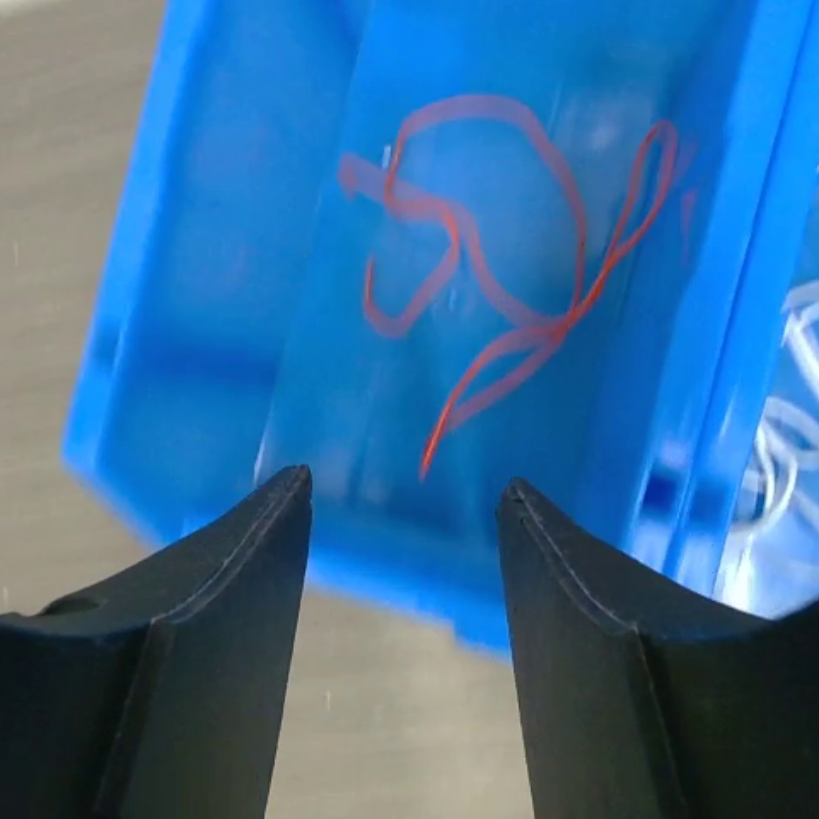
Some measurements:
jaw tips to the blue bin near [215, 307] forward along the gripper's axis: 7.8 centimeters
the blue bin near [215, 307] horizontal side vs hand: left
